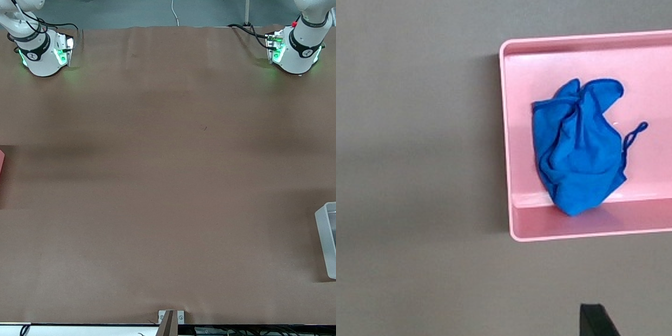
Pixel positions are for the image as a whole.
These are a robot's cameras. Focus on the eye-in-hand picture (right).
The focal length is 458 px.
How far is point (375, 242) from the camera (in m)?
0.656
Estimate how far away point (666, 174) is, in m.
0.635
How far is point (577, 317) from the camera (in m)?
0.676
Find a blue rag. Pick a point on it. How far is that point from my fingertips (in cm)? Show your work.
Where the fingertips would meet: pixel (445, 314), depth: about 16.4 cm
Blue rag: pixel (580, 158), depth: about 60.0 cm
Forward = object depth - fingertip depth = 60.0 - 16.4 = 43.6 cm
Right of the fingertips: about 14.9 cm
Down from the fingertips: about -4.6 cm
Straight-line distance = sqrt(forward^2 + right^2 + down^2) = sqrt(43.6^2 + 14.9^2 + (-4.6)^2) = 46.3 cm
